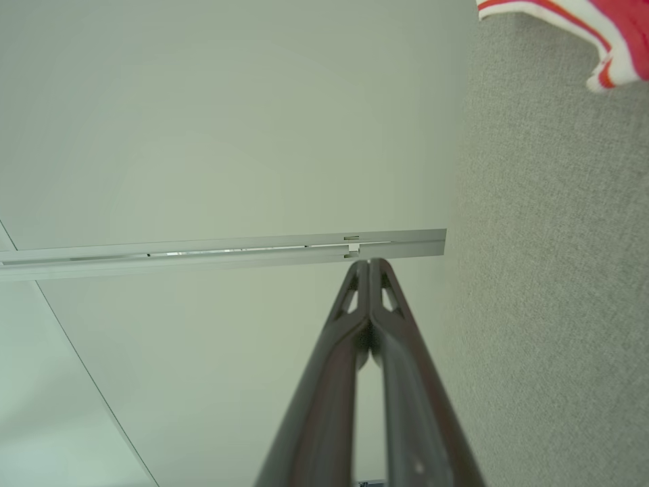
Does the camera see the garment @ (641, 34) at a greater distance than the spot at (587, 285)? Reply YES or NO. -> NO
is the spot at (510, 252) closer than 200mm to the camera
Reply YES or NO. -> NO
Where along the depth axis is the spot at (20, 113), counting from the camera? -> The camera is 666mm from the spot at (20, 113).
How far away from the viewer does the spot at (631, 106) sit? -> Around 131mm.
